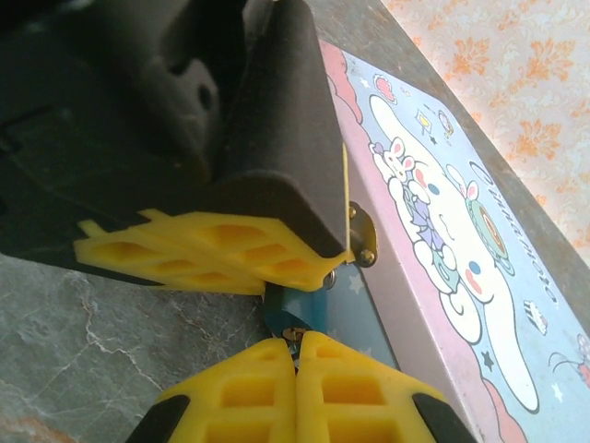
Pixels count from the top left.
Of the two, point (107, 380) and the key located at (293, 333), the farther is point (107, 380).
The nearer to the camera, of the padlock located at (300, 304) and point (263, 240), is point (263, 240).
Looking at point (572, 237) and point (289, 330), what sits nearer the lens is point (289, 330).
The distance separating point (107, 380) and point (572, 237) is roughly 54.1 centimeters.
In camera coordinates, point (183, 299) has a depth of 15.5 centimeters.
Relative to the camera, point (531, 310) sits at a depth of 14.9 centimeters.
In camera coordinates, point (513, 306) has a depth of 14.2 centimeters.
